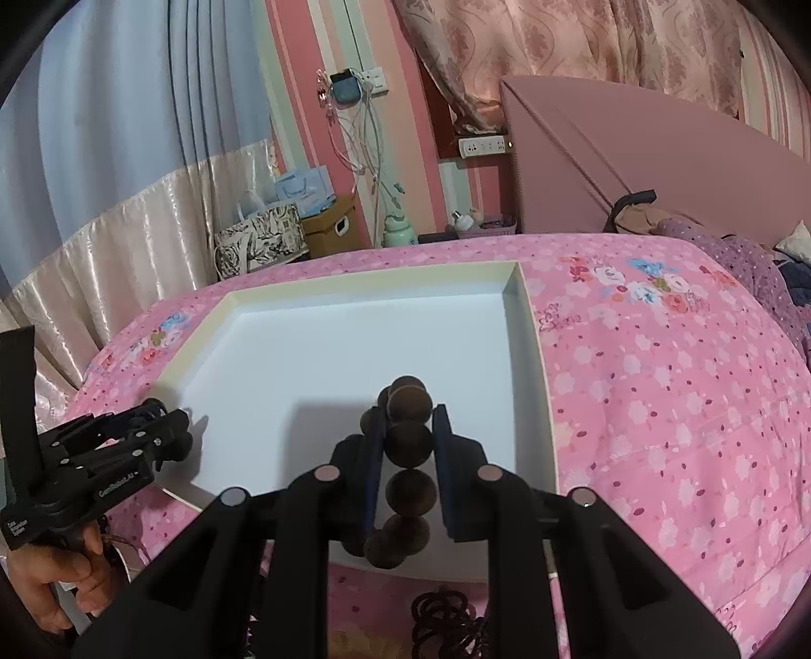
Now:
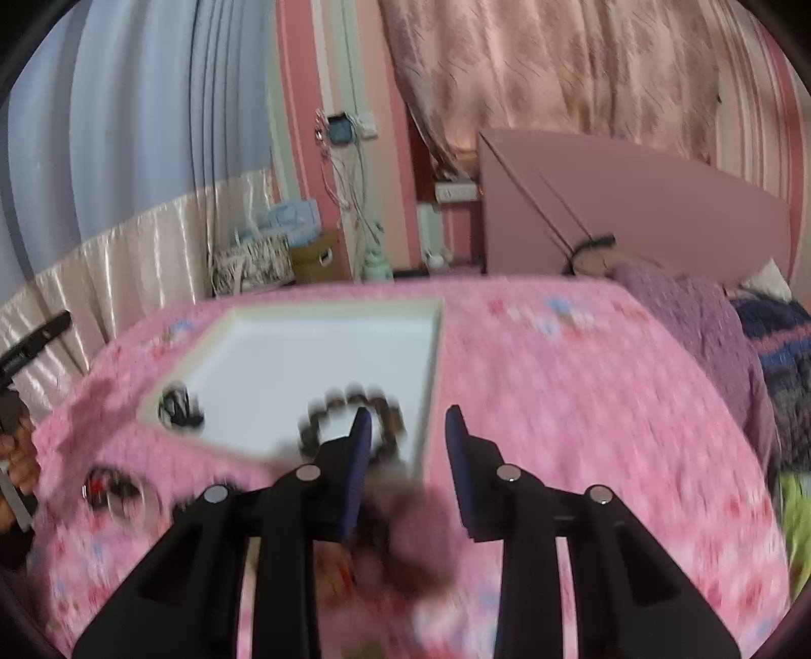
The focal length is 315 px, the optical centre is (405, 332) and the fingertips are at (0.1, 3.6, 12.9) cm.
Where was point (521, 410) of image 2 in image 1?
[650, 416]
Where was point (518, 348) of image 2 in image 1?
[624, 323]
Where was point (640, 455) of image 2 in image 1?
[772, 467]
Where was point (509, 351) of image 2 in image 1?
[614, 329]
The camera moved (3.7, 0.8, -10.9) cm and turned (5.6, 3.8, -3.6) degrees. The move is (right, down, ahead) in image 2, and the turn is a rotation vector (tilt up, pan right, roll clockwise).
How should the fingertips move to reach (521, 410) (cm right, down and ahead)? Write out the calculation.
Match in image 1: (650, 416)
Lens distortion: too large to triangulate
Depth by eye ~ 25.6 cm
Right of the camera ~ 10.1 cm
Down from the camera ~ 6.9 cm
From the fingertips = (right, down, depth) - fingertips = (10.1, 6.9, 25.6) - (0.1, 3.6, 12.9) = (10.0, 3.3, 12.7) cm
If I closed now, would that point be between the fingertips? no
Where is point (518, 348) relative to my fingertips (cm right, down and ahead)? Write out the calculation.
Match in image 1: (624, 323)
Lens distortion: too large to triangulate
Depth by eye ~ 32.1 cm
Right of the camera ~ 12.1 cm
Down from the camera ~ 1.6 cm
From the fingertips = (right, down, depth) - fingertips = (12.1, 1.6, 32.1) - (0.1, 3.6, 12.9) = (12.0, -2.0, 19.2) cm
If I closed now, would that point be between the fingertips? no
